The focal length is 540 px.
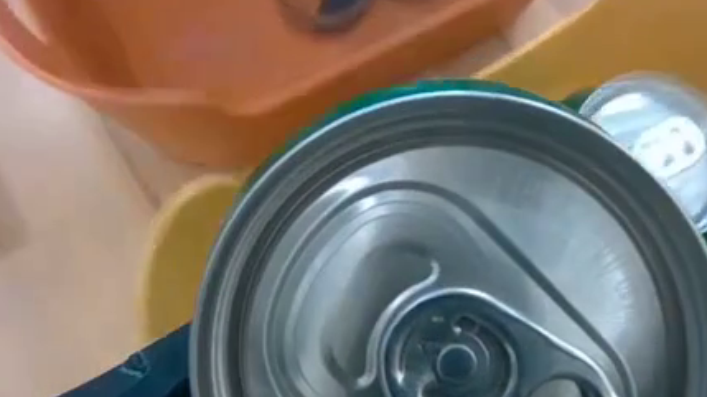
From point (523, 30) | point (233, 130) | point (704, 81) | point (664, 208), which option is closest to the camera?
point (664, 208)

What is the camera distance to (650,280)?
0.217 ft

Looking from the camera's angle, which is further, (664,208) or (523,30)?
(523,30)

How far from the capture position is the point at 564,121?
6.7cm

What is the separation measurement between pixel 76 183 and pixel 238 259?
9.79 inches

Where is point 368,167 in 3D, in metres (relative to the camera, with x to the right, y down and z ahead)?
(0.002, -0.004, 0.069)

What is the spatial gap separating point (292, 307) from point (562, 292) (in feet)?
0.113

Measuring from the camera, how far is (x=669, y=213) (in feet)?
0.214

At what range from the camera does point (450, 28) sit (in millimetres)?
240

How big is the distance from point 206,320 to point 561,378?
0.045m

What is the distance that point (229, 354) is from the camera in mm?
67

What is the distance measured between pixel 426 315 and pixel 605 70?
0.867 feet

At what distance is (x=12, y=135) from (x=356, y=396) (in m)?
0.288

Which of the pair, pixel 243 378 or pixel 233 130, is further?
pixel 233 130

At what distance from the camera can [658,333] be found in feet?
0.213

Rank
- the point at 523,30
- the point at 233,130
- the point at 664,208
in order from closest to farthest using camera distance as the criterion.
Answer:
the point at 664,208, the point at 233,130, the point at 523,30

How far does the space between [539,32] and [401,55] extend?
0.415 ft

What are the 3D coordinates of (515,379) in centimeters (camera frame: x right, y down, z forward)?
(2.0, 2.3, 6.4)

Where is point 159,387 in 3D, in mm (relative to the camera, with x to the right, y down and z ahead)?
(-24, 23, 65)

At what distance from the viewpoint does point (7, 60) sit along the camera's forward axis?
0.982 ft

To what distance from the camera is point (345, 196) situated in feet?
0.227

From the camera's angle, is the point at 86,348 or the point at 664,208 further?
the point at 86,348

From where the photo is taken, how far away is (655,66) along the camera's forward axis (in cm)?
26.9
